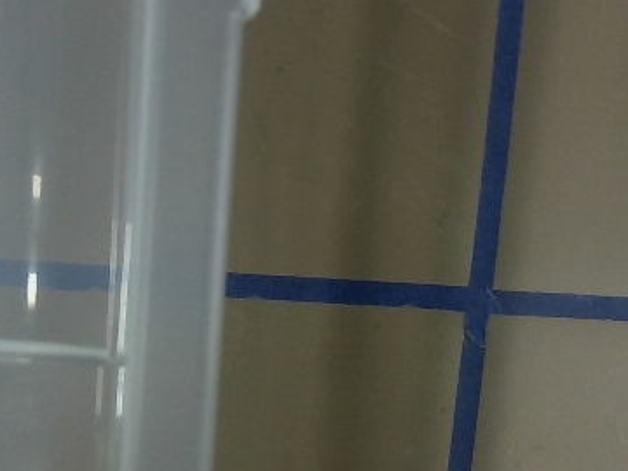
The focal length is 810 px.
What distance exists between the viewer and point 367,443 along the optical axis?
0.327 meters

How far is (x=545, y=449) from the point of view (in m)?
0.338

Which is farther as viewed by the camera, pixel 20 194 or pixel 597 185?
pixel 597 185

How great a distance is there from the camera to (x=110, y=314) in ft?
1.006

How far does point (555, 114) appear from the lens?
32.2 centimetres

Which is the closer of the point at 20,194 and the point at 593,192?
the point at 20,194

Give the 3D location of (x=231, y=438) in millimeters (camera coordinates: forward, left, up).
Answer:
(320, 33, -81)

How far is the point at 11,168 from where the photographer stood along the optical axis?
0.972 feet

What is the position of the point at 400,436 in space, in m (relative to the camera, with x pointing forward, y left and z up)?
(0.329, -0.035, -0.082)

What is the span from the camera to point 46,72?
0.294 meters

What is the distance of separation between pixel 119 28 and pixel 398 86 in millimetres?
106

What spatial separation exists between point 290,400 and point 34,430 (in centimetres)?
9.9

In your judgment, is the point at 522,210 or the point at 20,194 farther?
the point at 522,210

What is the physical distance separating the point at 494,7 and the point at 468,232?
8.6 centimetres

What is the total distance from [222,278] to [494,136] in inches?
4.66

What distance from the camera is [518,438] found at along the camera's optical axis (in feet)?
1.102

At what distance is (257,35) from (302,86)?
2.5 cm

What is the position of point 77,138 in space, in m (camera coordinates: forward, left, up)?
(0.298, 0.088, 0.036)

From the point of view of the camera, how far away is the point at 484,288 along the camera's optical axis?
1.071 ft

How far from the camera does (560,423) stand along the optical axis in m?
0.338
